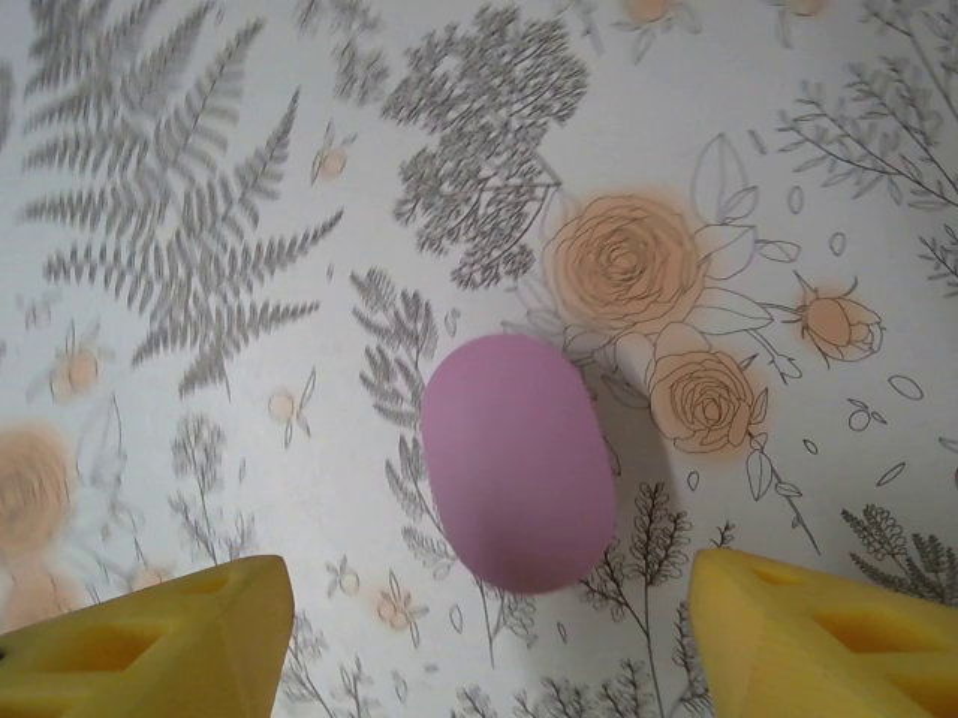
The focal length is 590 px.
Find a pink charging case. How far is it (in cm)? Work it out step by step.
Location: (515, 461)
Endpoints: (489, 335), (546, 591)
Size in pixels = sqrt((546 - 489)**2 + (591 - 335)**2) = 262 px
Physical size ~ 5.8 cm
Depth = focal length * physical size / size in pixels = 590 * 5.8 / 262 = 13.1 cm
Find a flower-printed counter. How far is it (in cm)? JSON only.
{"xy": [181, 180], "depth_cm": 18.2}
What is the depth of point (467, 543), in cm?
13.2
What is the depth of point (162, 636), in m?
0.067
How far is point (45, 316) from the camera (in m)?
0.183
